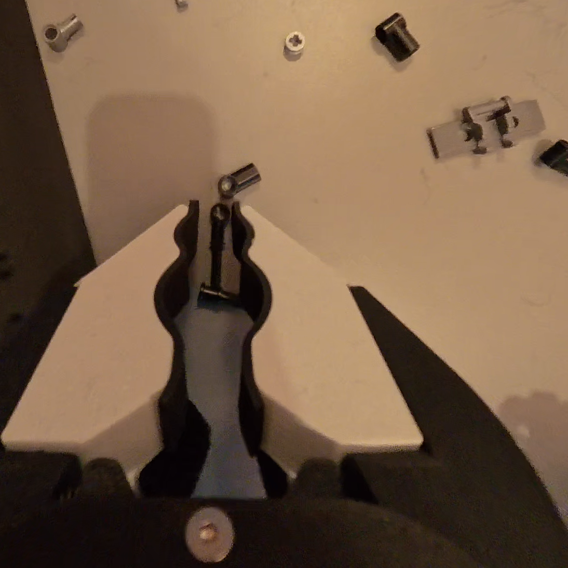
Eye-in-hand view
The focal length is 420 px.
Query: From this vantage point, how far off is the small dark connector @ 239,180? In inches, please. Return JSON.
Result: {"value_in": 5.8}
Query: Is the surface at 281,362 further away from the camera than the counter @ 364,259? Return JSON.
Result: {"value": false}
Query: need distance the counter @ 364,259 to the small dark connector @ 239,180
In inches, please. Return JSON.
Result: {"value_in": 2.1}
